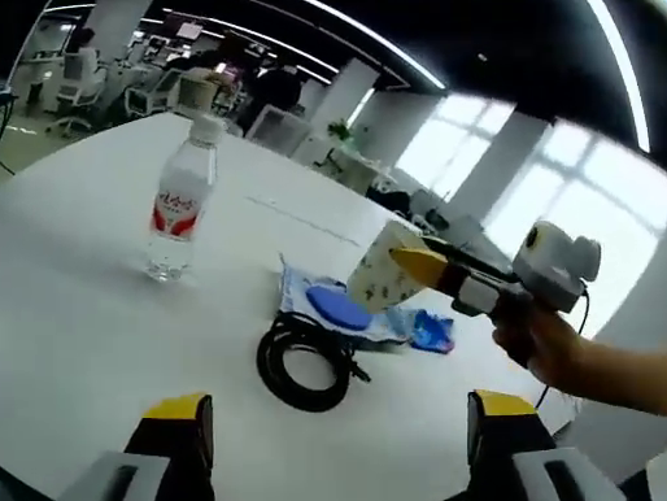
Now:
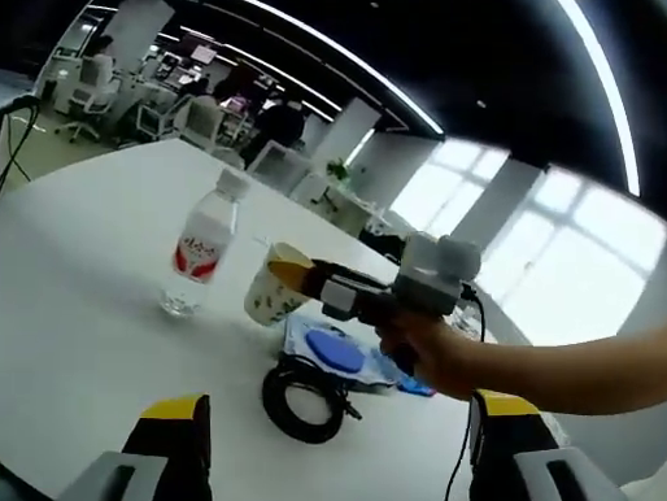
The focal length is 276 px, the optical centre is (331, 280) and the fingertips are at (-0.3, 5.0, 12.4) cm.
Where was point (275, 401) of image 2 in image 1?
[273, 367]
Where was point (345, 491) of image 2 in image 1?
[354, 464]
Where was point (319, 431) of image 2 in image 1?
[323, 397]
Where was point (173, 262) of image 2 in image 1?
[151, 224]
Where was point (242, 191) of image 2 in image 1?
[218, 135]
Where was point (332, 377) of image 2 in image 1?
[336, 335]
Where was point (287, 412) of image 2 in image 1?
[286, 378]
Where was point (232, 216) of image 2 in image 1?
[210, 163]
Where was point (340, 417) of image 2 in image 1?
[346, 380]
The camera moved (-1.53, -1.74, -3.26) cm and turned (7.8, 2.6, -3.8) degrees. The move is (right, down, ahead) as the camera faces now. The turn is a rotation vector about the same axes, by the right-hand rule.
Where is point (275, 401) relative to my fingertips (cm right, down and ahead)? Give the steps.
In image 1: (273, 367)
Lens distortion: small
Corrected for the turn = (273, 367) rotated by (-7.8, -2.6, 3.8) degrees = (249, 407)
Disparity in x = 249 - 275 = -26 px
Pixels from centre = 249 - 331 = -82 px
Depth = (focal length * move right - pixels from centre * move ahead) / disparity = (276 * (-1.53) - (-82) * (-3.26)) / (-26) = (-422.28 - 267.32) / (-26) = -689.6 / (-26) = 26.5 cm
Right of the camera: about -5.8 cm
Down from the camera: about 12.6 cm
Offset = (right, down, depth) - fingertips = (-5.8, 12.6, 26.5) - (-0.3, 5.0, 12.4) = (-5.5, 7.6, 14.1) cm
Between the fingers? no
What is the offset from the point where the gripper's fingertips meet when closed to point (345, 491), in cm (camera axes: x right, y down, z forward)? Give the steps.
In image 1: (354, 464)
Lens distortion: too large to triangulate
Depth: about 22.7 cm
Right of the camera: about 1.5 cm
Down from the camera: about 22.1 cm
Offset = (right, down, depth) - fingertips = (1.5, 22.1, 22.7) - (-0.3, 5.0, 12.4) = (1.8, 17.1, 10.3) cm
Between the fingers? no
